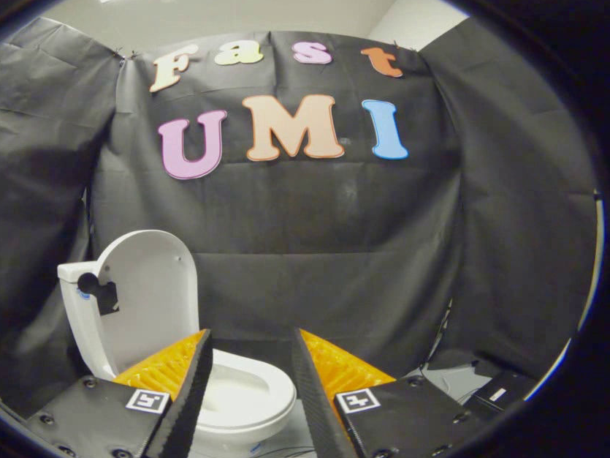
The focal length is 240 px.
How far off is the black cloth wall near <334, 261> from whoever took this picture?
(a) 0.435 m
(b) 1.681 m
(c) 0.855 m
c
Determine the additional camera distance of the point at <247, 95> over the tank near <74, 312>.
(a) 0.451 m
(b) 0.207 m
a
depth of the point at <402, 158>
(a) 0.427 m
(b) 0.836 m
b
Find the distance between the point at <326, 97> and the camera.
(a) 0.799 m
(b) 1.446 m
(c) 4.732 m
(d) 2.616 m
a
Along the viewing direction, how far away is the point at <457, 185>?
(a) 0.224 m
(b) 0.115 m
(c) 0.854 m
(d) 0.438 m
c
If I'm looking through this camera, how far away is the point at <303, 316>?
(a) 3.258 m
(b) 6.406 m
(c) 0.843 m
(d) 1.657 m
c
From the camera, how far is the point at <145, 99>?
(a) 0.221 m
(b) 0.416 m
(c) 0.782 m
c
